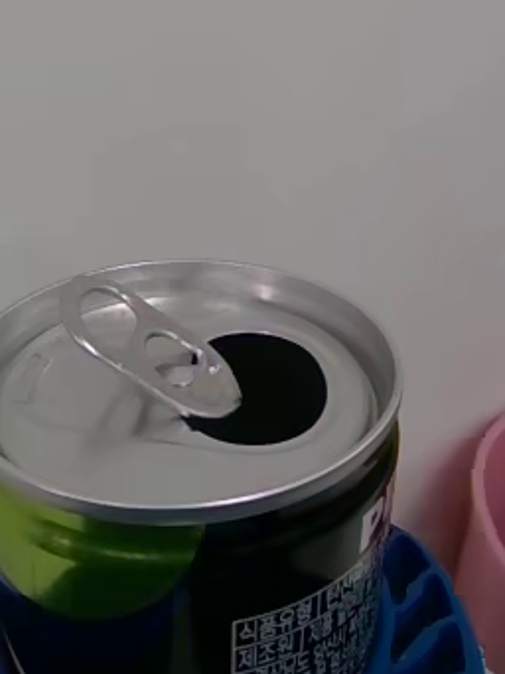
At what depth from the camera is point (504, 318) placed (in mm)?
323

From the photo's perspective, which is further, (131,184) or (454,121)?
(454,121)

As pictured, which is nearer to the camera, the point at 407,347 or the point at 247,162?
the point at 247,162

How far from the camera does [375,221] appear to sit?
0.254 m

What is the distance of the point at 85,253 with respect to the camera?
20.0 centimetres

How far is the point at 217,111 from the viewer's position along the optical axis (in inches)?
7.96

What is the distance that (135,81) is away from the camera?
0.186m

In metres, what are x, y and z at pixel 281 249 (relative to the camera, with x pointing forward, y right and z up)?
(0.237, 0.009, 0.027)

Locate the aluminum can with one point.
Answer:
(182,517)

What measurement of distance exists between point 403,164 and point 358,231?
26 millimetres

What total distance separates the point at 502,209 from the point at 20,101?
18.5cm

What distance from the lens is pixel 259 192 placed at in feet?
0.730

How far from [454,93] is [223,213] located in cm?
8.8

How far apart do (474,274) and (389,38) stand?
108 millimetres

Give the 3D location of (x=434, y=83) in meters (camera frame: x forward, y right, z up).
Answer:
(0.240, 0.056, 0.079)

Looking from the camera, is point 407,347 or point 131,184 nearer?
point 131,184

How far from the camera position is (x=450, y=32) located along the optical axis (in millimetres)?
233

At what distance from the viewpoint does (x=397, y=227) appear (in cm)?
26.1
